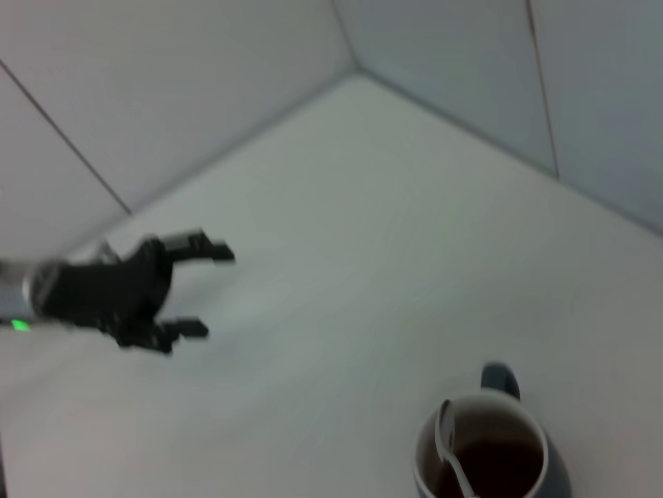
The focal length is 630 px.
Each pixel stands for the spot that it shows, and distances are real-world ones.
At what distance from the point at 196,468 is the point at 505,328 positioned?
27.8 cm

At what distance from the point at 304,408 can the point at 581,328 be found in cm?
23.0

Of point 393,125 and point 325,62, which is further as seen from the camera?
point 325,62

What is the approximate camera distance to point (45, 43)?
2.290 ft

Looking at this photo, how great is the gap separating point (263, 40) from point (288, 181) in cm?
20.1

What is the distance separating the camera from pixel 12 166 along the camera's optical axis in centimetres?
75.2

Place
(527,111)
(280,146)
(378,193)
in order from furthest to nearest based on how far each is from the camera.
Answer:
1. (280,146)
2. (378,193)
3. (527,111)

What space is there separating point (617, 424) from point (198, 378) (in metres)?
0.357

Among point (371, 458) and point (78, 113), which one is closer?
point (371, 458)

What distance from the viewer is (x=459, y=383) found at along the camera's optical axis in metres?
0.489

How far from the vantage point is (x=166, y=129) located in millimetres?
817

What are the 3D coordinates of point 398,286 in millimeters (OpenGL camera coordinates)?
(55, -33, -576)

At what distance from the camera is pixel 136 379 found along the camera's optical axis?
0.617m

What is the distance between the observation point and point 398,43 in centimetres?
72.2

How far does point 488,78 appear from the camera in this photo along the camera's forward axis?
23.64 inches

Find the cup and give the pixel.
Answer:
(487,451)

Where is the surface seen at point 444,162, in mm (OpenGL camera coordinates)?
(114, 94, -671)

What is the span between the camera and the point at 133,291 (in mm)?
455
